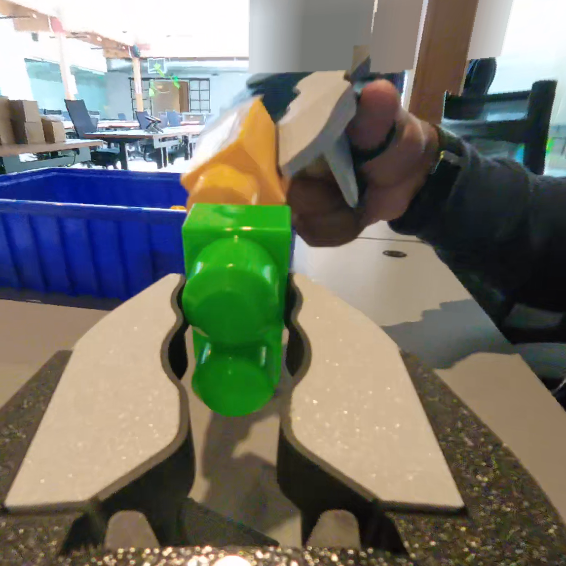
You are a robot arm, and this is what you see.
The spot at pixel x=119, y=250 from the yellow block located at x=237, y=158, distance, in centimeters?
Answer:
28.1
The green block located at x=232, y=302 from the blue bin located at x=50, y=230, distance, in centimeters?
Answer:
36.7
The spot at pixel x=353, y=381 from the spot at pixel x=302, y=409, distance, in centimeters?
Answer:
1.4
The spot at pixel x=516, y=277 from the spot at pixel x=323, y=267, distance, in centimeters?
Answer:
22.6
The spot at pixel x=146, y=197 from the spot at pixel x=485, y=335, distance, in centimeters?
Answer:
49.7
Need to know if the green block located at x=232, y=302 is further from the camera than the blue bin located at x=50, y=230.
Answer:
no
